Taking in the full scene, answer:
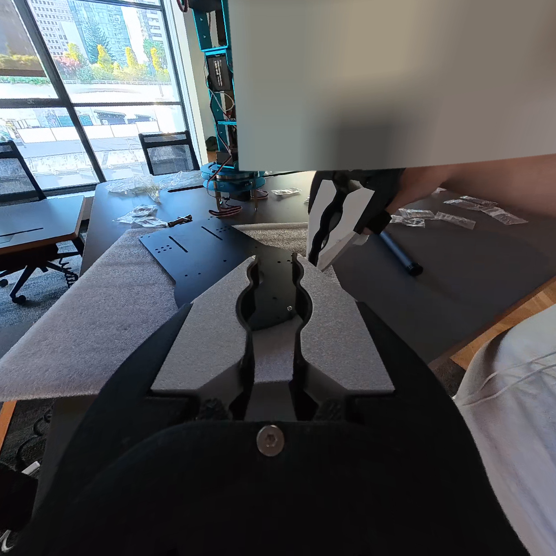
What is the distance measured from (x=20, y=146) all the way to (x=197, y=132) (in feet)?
6.011

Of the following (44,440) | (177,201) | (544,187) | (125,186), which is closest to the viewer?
(544,187)

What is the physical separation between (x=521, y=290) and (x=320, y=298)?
1.032 feet

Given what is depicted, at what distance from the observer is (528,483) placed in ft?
0.487

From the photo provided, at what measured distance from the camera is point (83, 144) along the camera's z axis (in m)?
2.676

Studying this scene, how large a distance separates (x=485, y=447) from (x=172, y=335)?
24.5cm

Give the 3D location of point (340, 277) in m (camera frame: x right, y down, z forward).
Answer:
(0.077, 0.000, 0.288)

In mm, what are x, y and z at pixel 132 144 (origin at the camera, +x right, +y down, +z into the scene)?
(-1829, -1675, 2937)

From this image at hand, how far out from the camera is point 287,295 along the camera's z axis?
0.246m

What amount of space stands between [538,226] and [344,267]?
37.7 cm

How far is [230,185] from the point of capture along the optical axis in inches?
16.50

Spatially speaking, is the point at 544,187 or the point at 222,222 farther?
the point at 222,222

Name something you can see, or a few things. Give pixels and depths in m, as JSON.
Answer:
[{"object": "black metal plate", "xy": [210, 255], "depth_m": 0.314}, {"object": "grey foam sheet", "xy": [105, 316], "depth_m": 0.234}, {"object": "chair", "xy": [171, 153], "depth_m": 2.220}, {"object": "dark table", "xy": [451, 286], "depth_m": 0.275}]

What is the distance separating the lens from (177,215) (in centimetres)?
44.2

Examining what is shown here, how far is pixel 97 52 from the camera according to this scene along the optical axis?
7.878 ft

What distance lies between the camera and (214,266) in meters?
0.293

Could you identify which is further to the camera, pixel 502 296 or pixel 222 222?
pixel 222 222

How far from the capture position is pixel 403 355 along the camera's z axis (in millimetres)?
73
